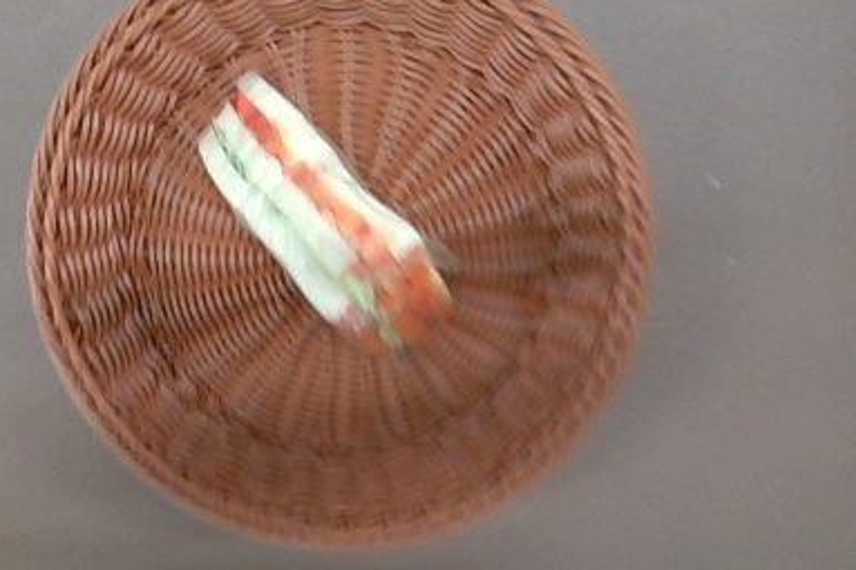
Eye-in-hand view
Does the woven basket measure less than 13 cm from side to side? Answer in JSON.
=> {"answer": false}
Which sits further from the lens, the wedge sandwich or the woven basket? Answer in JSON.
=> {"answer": "woven basket"}
